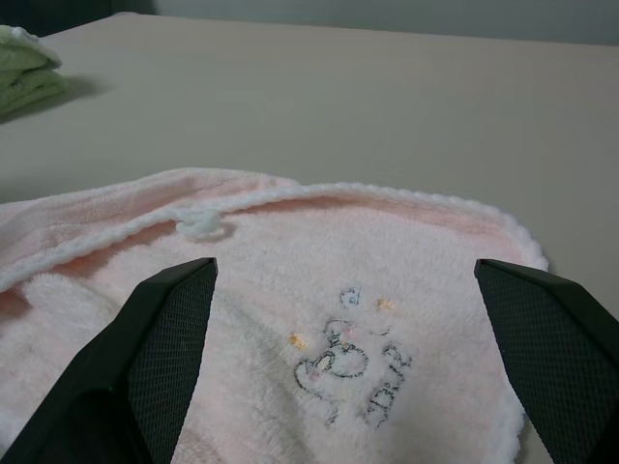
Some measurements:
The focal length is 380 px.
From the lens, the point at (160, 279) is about 8.0 cm away.
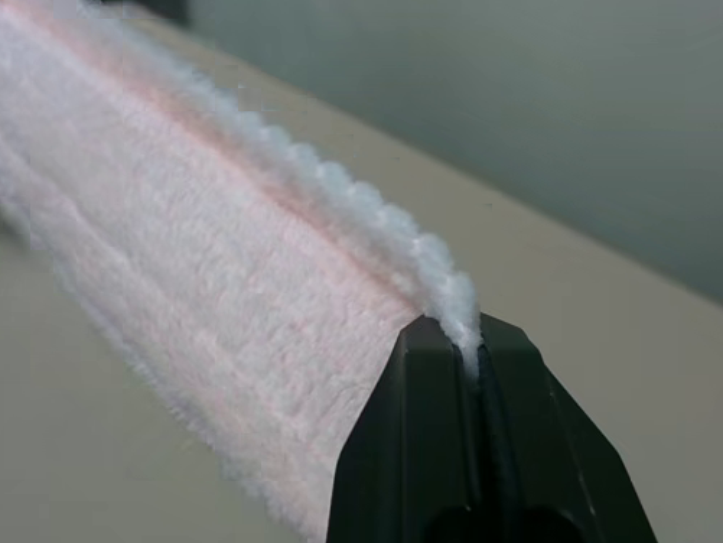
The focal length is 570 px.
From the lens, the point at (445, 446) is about 6.3 cm away.
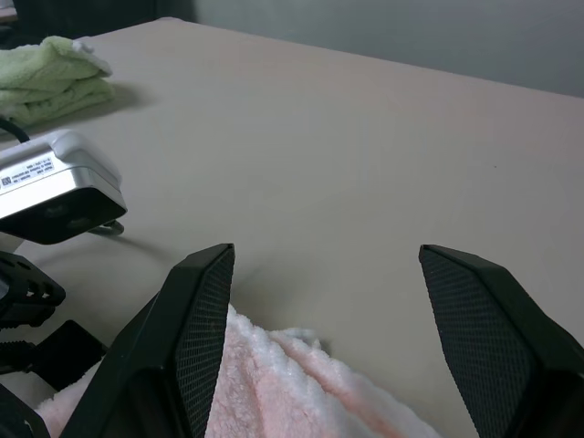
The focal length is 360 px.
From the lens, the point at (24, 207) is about 14.1 cm away.
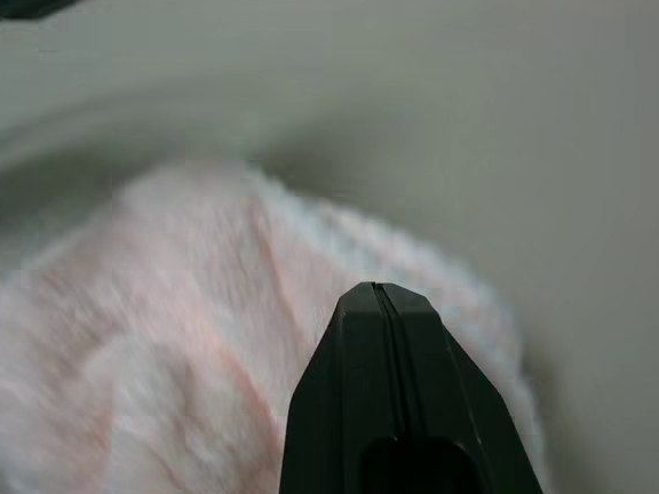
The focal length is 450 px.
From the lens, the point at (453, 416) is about 6.1 cm away.
